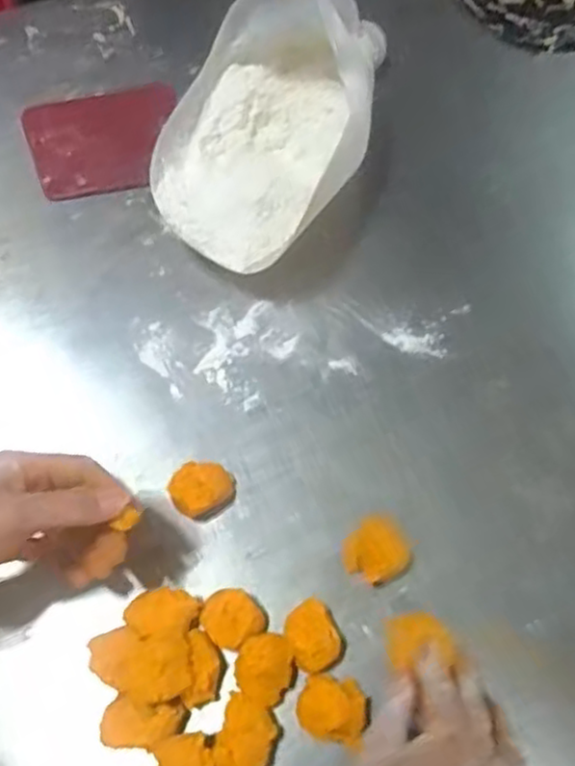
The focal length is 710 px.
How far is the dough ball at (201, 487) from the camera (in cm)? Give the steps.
Opposite edges: (166, 490), (236, 490)
True span ≈ 4.9 cm
Span in pixels = 236 - 166 = 70 px
Distance = focal length * true span / span in pixels = 710 * 4.9 / 70 = 49.7 cm
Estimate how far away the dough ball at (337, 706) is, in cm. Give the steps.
Opposite edges: (328, 674), (328, 742)
True span ≈ 4.4 cm
Span in pixels = 742 - 674 = 68 px
Distance = focal length * true span / span in pixels = 710 * 4.4 / 68 = 45.9 cm
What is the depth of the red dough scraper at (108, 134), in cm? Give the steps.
Opposite edges: (22, 127), (176, 97)
True span ≈ 13.2 cm
Span in pixels = sqrt((176 - 22)^2 + (127 - 97)^2) = 157 px
Distance = focal length * true span / span in pixels = 710 * 13.2 / 157 = 59.7 cm
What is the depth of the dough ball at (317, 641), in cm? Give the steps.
Opposite edges: (297, 605), (329, 670)
True span ≈ 4.8 cm
Span in pixels = sqrt((329 - 297)^2 + (670 - 605)^2) = 72 px
Distance = focal length * true span / span in pixels = 710 * 4.8 / 72 = 47.3 cm
